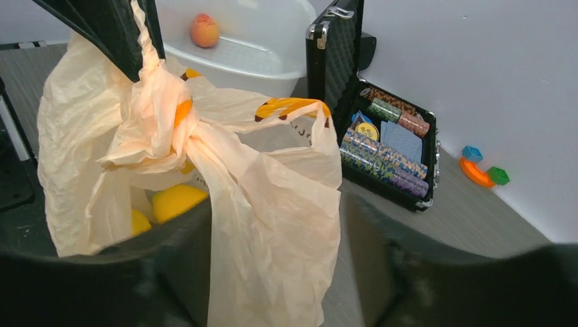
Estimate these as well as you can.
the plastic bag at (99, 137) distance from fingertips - 0.11 m
